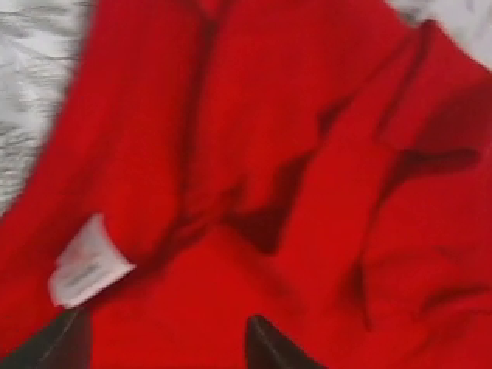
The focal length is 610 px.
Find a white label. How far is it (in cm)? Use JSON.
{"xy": [92, 264], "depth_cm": 19.8}
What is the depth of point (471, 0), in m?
0.23
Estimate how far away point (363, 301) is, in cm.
28.7
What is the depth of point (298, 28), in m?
0.20
